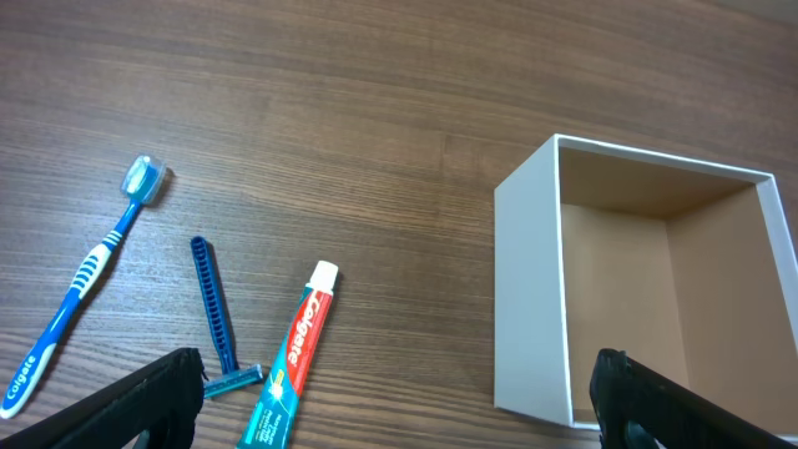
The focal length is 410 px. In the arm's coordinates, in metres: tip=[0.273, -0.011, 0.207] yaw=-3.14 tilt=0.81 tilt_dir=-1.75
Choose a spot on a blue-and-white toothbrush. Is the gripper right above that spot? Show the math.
Blue-and-white toothbrush: at (147, 168)
Going straight down, the gripper lands at: (342, 367)
Error right in the picture ≈ -0.153 m
Error up in the picture ≈ 0.137 m
Picture right, in the arm's axes = (cos(yaw), sin(yaw)) = (cos(-3.14), sin(-3.14)) = (-1.000, -0.002)
Picture up, in the arm's axes = (-sin(yaw), cos(yaw)) = (0.002, -1.000)
Move = error right × picture right + error up × picture up = -0.153 × (-1.000, -0.002) + 0.137 × (0.002, -1.000) = (0.153, -0.137) m
Goal = tip + move = (0.273, -0.011) + (0.153, -0.137) = (0.426, -0.148) m
Distance to move = √(0.153² + (-0.137)²) = 0.205 m
Lined up (within 0.02 m)? 0.205 ≥ 0.02, so no
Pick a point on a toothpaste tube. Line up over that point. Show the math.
Toothpaste tube: at (272, 428)
Going straight down, the gripper lands at: (342, 367)
Error right in the picture ≈ -0.045 m
Error up in the picture ≈ -0.039 m
Picture right, in the arm's axes = (cos(yaw), sin(yaw)) = (cos(-3.14), sin(-3.14)) = (-1.000, -0.002)
Picture up, in the arm's axes = (-sin(yaw), cos(yaw)) = (0.002, -1.000)
Move = error right × picture right + error up × picture up = -0.045 × (-1.000, -0.002) + (-0.039) × (0.002, -1.000) = (0.045, 0.039) m
Goal = tip + move = (0.273, -0.011) + (0.045, 0.039) = (0.318, 0.028) m
Distance to move = √(0.045² + 0.039²) = 0.060 m
Lined up to begin with (within 0.02 m)? 0.060 ≥ 0.02, so no
